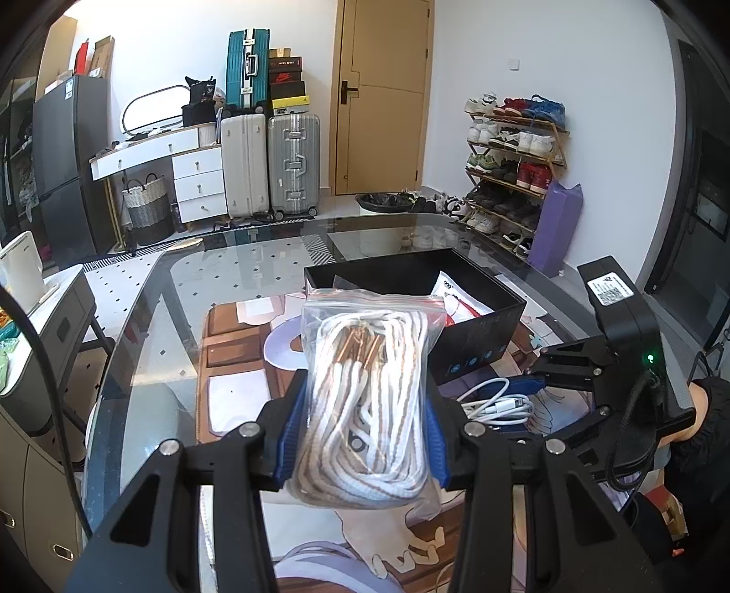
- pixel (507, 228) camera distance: 1703 millimeters
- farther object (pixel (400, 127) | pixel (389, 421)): pixel (400, 127)
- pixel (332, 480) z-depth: 85 millimeters
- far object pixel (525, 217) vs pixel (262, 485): pixel (525, 217)
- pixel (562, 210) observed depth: 1115 millimeters
